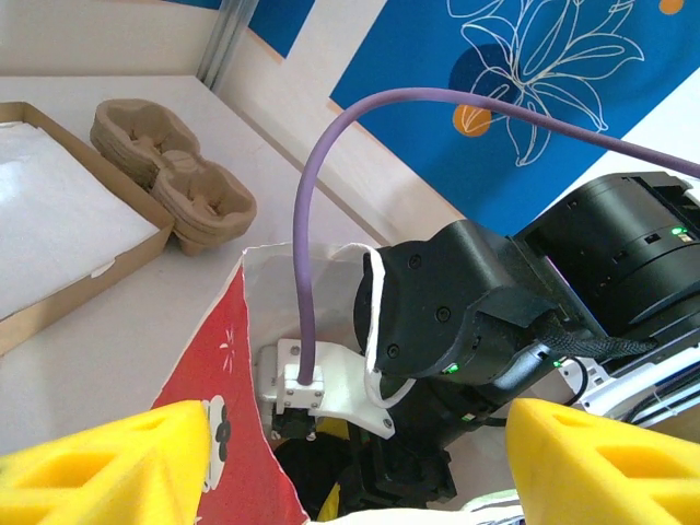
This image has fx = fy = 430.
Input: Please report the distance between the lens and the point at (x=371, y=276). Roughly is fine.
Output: 19 centimeters
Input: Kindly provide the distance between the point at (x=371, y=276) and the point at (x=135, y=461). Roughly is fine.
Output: 14 centimeters
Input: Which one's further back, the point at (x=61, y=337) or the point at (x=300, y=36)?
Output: The point at (x=300, y=36)
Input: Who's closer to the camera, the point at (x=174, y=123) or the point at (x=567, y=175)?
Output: The point at (x=174, y=123)
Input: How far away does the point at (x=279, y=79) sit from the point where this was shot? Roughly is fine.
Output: 82 centimeters
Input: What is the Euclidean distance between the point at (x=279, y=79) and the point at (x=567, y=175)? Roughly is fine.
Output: 54 centimeters
